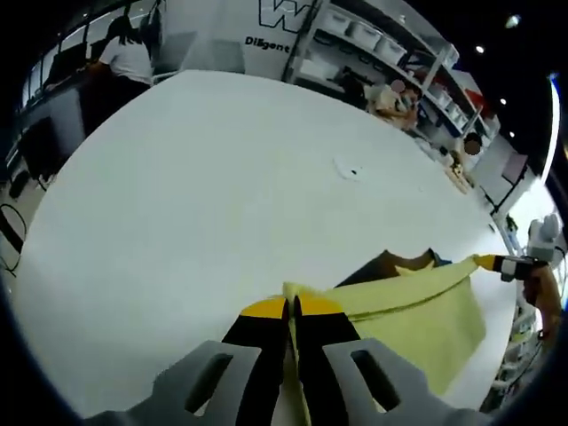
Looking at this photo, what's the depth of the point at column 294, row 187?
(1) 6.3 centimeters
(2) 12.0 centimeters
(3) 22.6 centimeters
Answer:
(3) 22.6 centimeters
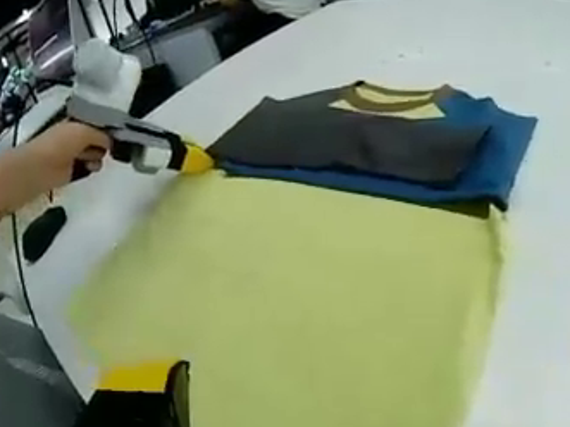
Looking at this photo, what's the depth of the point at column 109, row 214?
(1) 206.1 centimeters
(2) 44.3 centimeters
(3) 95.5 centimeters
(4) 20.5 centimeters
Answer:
(2) 44.3 centimeters
